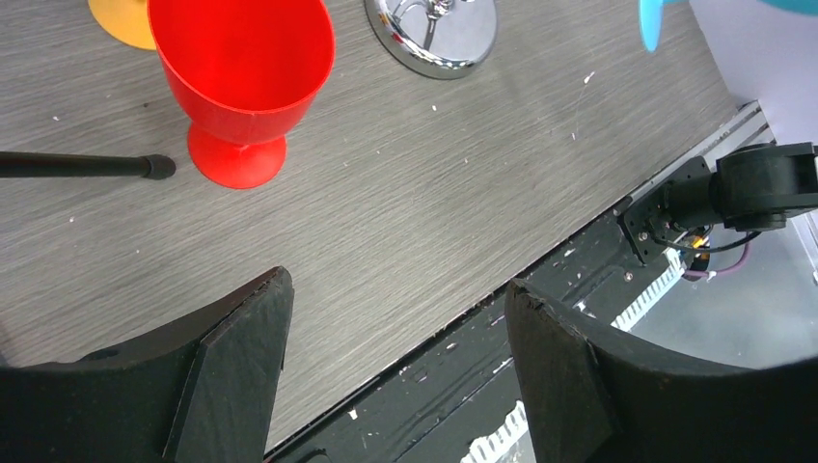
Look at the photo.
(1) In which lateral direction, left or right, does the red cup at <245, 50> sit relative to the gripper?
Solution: left
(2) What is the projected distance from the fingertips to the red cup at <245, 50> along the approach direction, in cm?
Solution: 16.5
